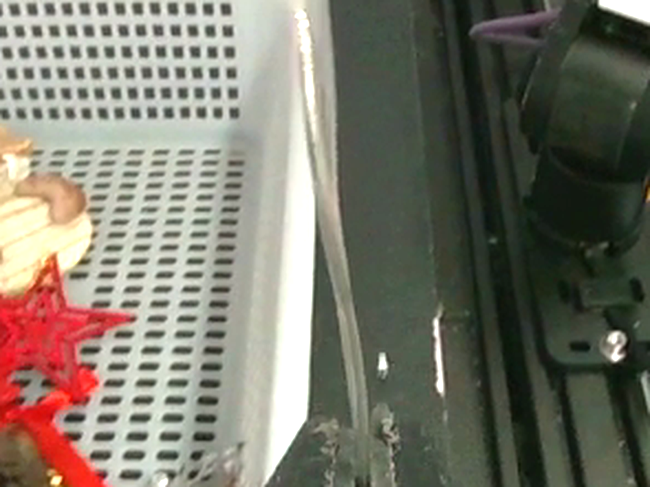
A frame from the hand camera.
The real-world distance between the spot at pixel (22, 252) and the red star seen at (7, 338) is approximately 57 mm.
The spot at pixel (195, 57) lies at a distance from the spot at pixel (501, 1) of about 257 mm.
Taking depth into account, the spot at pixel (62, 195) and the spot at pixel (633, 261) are 323 mm apart.
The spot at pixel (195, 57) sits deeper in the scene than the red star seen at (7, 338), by 77 mm.
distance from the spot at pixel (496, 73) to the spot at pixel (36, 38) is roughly 301 mm
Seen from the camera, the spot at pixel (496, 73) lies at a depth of 589 mm.
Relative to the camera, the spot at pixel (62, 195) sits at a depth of 499 mm.
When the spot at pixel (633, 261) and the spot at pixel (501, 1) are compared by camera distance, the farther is the spot at pixel (501, 1).
